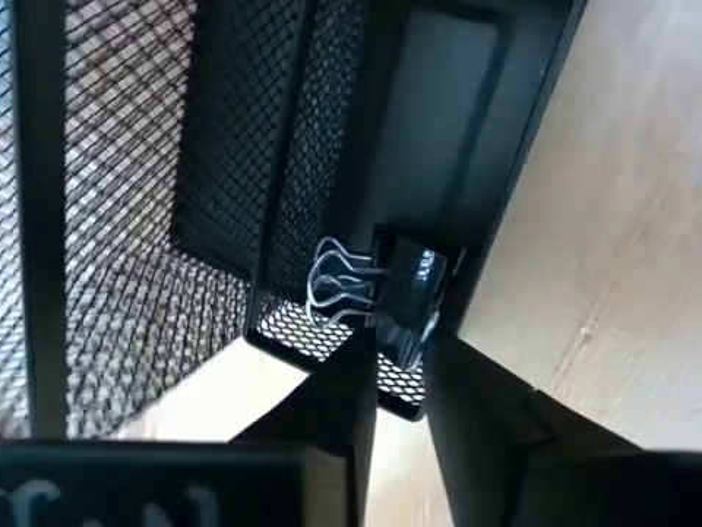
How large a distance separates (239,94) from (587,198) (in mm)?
101

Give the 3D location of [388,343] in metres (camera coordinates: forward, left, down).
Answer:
(0.132, -0.010, 0.022)

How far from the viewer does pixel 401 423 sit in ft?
0.509

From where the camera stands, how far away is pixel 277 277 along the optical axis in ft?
0.503

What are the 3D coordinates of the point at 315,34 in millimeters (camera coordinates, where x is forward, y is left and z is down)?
(131, 10, -63)

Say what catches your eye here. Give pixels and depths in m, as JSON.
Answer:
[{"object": "binder clip", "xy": [378, 294], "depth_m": 0.133}]

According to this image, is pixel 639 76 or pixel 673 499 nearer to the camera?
pixel 673 499

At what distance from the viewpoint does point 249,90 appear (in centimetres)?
14.0

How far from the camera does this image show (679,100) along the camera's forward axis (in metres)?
0.107

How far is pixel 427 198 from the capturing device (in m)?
0.132

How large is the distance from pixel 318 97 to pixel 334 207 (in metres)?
0.032

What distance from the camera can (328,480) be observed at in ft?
0.133

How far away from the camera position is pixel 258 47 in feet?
0.448

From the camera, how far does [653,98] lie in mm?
109

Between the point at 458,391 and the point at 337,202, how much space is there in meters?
0.081

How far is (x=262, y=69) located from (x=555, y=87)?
0.080 meters

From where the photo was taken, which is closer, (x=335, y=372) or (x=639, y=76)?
(x=335, y=372)

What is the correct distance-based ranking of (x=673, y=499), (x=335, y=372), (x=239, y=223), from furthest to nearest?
(x=239, y=223)
(x=335, y=372)
(x=673, y=499)
